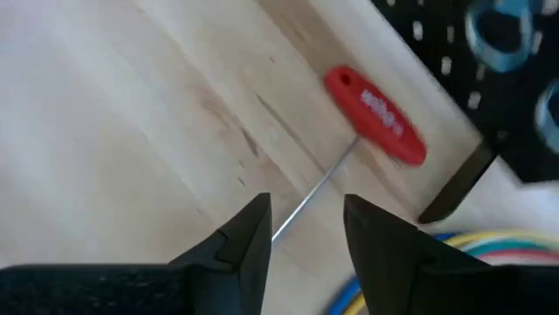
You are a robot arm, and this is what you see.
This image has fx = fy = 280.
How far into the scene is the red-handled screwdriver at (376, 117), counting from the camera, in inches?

6 inches

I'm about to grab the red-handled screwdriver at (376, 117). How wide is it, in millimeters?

25 millimeters

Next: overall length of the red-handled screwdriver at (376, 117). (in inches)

3 inches

